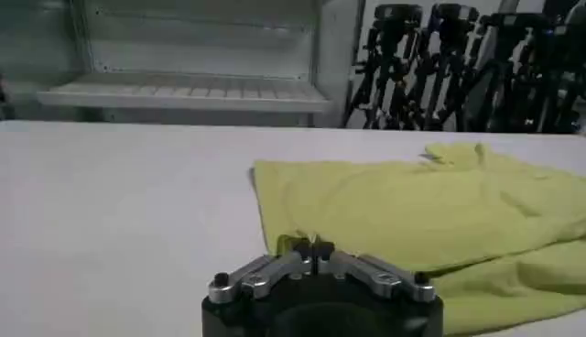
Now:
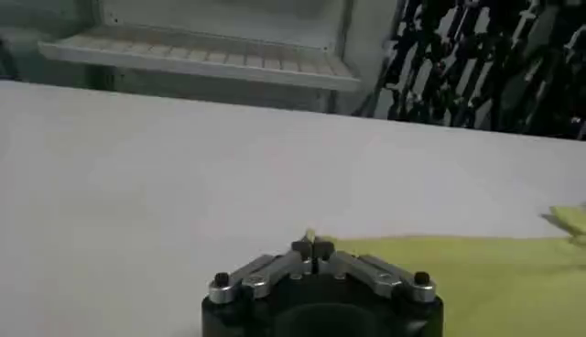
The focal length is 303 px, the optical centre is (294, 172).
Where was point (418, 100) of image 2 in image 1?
[387, 115]
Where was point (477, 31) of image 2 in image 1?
[431, 52]
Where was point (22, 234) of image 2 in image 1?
[49, 225]
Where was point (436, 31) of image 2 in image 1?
[395, 54]
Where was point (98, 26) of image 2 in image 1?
[89, 73]
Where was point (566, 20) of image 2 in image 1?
[505, 37]
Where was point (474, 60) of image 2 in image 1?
[433, 77]
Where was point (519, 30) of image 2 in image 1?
[469, 49]
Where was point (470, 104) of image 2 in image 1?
[436, 117]
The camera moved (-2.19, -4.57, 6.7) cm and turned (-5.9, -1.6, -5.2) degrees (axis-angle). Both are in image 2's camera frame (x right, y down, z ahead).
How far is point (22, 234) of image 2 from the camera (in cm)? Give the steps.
Same point in image 1: (49, 225)
Lens distortion: small
With the camera's turn undone = (49, 225) rotated by (5.9, 1.6, 5.2) degrees = (62, 171)
Disparity in y = 171 - 234 = -63 px
Pixels from centre = 171 - 172 = -1 px
Depth = (focal length * move down - pixels from centre * move ahead) / disparity = (303 * (-4.57) - (-1) * 6.7) / (-63) = (-1384.71 - (-6.7)) / (-63) = -1378.01 / (-63) = 21.9 cm
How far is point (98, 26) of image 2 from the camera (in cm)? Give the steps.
Same point in image 1: (89, 73)
Lens distortion: small
With the camera's turn undone = (89, 73) rotated by (5.9, 1.6, 5.2) degrees = (104, 21)
Disparity in x = 104 - 98 = 6 px, too small to triangulate
Depth ≈ 106.1 cm
